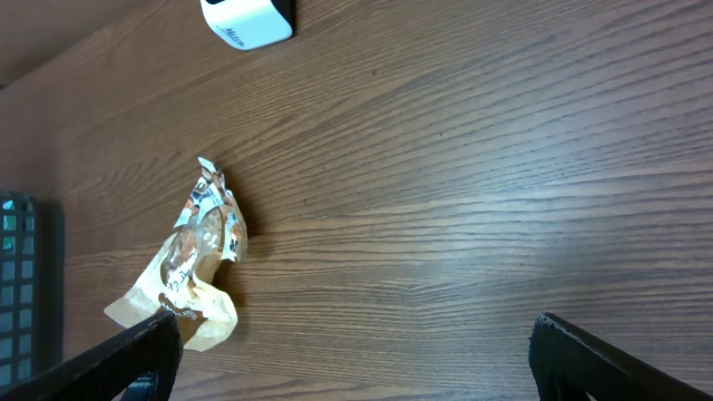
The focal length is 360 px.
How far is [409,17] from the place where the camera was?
1.153 ft

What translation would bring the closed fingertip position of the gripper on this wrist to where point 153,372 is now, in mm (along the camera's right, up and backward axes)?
(-46, -5, 12)

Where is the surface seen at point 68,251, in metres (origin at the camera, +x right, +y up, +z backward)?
(-0.476, -0.088, -0.599)

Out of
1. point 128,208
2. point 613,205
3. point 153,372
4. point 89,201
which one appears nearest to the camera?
point 153,372

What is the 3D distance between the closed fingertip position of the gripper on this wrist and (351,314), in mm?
272

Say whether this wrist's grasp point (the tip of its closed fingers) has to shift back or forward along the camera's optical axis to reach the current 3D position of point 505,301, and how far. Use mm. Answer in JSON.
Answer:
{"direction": "forward", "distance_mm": 198}

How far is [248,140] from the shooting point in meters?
0.433

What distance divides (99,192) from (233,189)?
28.9 cm

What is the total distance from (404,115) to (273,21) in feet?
0.592

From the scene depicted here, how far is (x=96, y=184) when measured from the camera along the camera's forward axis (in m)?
0.577

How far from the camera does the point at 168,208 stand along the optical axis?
0.491 m

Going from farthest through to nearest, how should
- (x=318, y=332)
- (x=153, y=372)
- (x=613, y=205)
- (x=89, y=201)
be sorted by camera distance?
(x=89, y=201) → (x=318, y=332) → (x=613, y=205) → (x=153, y=372)

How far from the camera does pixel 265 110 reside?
0.425m

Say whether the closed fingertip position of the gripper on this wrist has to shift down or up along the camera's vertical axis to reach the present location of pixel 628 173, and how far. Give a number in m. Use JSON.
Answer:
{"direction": "up", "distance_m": 0.053}

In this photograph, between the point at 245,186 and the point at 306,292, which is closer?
the point at 306,292

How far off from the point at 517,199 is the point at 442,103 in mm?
109

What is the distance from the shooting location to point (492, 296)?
29.7 cm

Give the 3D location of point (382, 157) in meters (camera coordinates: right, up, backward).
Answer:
(0.029, 0.040, -0.353)

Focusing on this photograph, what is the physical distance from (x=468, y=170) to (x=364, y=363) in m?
0.205

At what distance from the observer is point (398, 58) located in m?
0.353

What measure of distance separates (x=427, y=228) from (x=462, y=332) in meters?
0.093

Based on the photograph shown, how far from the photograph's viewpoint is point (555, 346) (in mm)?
83

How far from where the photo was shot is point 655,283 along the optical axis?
0.250 m

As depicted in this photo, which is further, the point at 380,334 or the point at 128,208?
the point at 128,208

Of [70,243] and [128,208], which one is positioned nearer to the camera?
[128,208]

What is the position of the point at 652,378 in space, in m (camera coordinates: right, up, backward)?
(0.051, -0.031, -0.061)

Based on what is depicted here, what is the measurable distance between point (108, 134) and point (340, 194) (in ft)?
1.438
